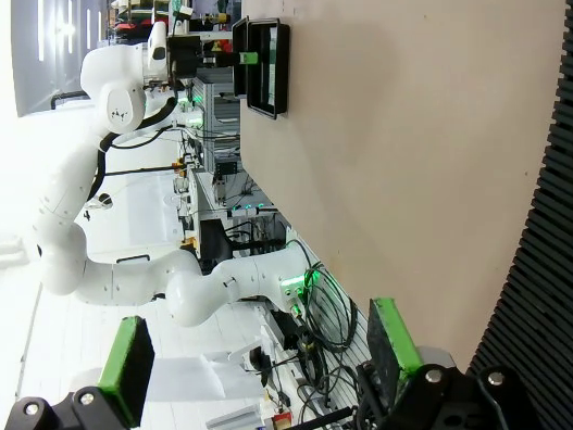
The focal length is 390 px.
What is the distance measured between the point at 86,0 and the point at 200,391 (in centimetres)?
704.5

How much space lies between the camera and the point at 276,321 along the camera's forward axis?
4.120ft

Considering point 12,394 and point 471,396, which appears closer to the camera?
point 471,396

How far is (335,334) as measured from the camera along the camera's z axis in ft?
3.158

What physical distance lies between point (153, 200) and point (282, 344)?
1.789 meters

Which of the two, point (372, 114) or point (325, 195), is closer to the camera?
point (372, 114)

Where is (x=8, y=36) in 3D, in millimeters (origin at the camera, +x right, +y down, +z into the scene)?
(-2780, -1798, 2949)

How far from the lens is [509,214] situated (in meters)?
0.287

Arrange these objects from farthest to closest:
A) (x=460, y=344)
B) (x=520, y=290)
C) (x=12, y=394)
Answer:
1. (x=12, y=394)
2. (x=460, y=344)
3. (x=520, y=290)

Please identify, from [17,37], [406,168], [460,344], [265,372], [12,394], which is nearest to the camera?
[460,344]

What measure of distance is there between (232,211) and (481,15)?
2.824 metres

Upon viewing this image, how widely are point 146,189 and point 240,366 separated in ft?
5.872

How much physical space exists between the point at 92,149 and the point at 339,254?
0.570 m

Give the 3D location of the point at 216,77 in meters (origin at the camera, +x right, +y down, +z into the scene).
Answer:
(-0.475, -0.944, 2.564)

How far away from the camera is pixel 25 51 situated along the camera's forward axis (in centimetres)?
342.1

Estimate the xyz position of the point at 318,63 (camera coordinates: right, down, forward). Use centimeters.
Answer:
(4.9, -23.3, 57.4)

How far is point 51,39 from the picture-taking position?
4.264 m

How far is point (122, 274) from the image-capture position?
96.4 cm

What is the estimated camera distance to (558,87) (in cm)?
20.5

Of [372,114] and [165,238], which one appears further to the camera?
[165,238]

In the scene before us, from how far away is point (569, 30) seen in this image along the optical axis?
7.33 inches

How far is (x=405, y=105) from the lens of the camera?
15.73 inches

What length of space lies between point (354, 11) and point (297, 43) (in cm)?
19.6
